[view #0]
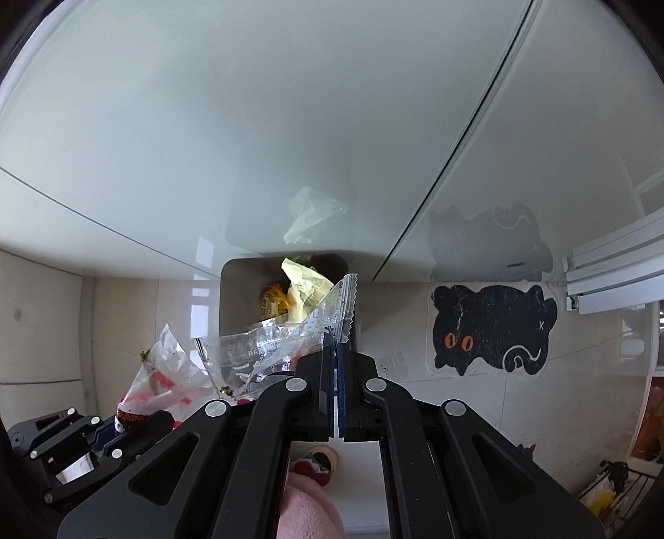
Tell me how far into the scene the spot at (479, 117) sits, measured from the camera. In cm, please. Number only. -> 9.8
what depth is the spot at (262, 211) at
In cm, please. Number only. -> 22.8
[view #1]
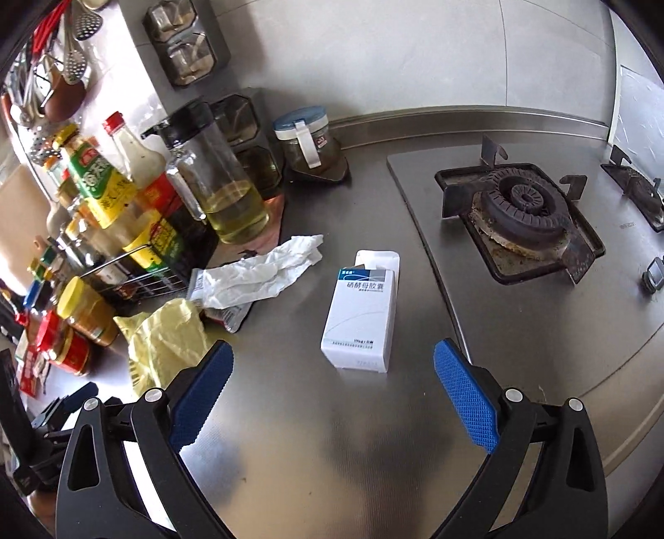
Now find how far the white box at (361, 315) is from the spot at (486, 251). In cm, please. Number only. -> 14.8
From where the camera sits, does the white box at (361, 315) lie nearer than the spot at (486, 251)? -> Yes.
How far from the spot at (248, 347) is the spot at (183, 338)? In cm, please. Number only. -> 6.8
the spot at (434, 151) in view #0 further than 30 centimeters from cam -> No.
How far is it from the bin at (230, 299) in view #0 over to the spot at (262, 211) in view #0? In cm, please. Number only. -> 18.9
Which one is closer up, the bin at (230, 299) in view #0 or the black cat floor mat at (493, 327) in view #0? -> bin
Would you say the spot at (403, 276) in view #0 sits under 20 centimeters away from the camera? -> No.
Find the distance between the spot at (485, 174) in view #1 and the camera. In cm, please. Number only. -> 29.5
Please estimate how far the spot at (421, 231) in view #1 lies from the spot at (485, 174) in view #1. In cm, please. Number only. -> 15.7
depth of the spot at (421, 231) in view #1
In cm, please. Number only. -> 26.3
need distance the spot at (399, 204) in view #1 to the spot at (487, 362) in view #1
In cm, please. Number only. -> 22.0
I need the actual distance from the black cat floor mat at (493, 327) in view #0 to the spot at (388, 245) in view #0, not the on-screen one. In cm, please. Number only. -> 58.8
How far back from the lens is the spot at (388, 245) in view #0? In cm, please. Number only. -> 32.8
